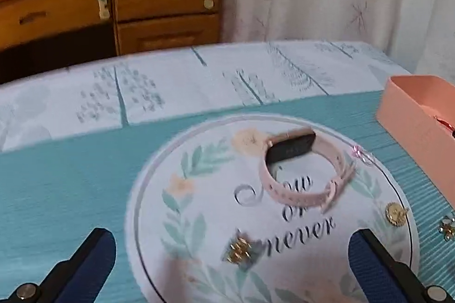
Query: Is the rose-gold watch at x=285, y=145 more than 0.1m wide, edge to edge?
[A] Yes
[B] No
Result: B
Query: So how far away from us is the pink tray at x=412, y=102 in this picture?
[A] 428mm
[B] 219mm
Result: B
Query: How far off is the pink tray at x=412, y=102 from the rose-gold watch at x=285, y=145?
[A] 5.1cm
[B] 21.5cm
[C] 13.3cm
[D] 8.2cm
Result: C
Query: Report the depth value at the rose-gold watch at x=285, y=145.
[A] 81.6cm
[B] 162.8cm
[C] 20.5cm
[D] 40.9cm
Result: C
